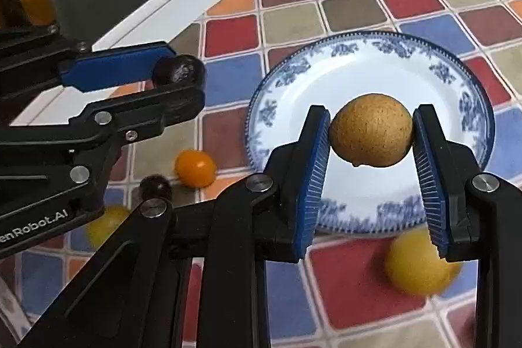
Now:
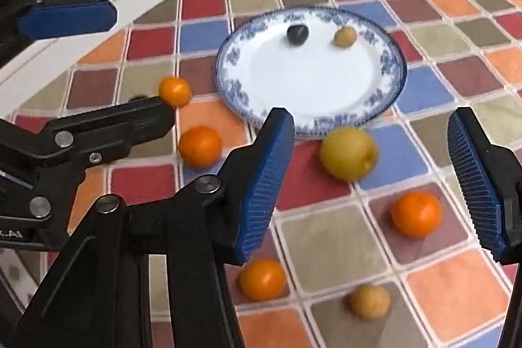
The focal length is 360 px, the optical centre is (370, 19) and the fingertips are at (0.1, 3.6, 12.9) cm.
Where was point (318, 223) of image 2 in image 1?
[384, 342]
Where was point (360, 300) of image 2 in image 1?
out of view
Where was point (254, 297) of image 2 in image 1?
out of view
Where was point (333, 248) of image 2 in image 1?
out of view
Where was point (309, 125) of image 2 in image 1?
[370, 218]
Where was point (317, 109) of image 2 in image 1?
[380, 190]
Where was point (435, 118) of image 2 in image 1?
out of view
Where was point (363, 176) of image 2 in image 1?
[443, 291]
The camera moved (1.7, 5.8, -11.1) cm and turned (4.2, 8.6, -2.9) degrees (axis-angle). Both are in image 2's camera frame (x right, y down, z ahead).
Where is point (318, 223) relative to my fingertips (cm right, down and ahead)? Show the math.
Match in image 1: (384, 342)
Lens distortion: too large to triangulate
Estimated depth ~ 25.7 cm
Right of the camera ~ -4.3 cm
Down from the camera ~ 16.6 cm
Offset = (right, down, depth) - fingertips = (-4.3, 16.6, 25.7) - (0.1, 3.6, 12.9) = (-4.4, 13.0, 12.8) cm
Would the fingertips close on that exact spot? no
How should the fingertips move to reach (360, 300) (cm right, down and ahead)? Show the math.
Match in image 1: out of view, so can't triangulate
Estimated depth ~ 19.0 cm
Right of the camera ~ -0.7 cm
Down from the camera ~ 19.2 cm
Offset = (right, down, depth) - fingertips = (-0.7, 19.2, 19.0) - (0.1, 3.6, 12.9) = (-0.8, 15.6, 6.1) cm
Would the fingertips close on that exact spot? no
